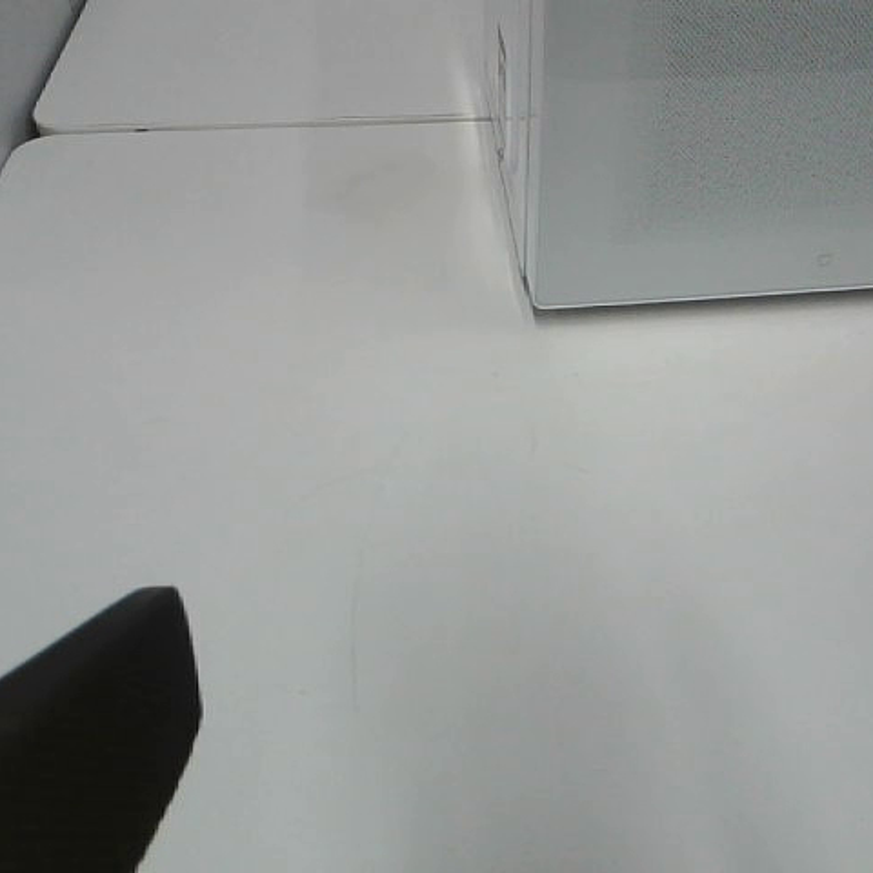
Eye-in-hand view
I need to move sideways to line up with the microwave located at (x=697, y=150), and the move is 6.7 cm to the right.
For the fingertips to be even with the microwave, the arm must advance 28.3 cm.
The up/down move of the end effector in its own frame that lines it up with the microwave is 3.6 cm up.
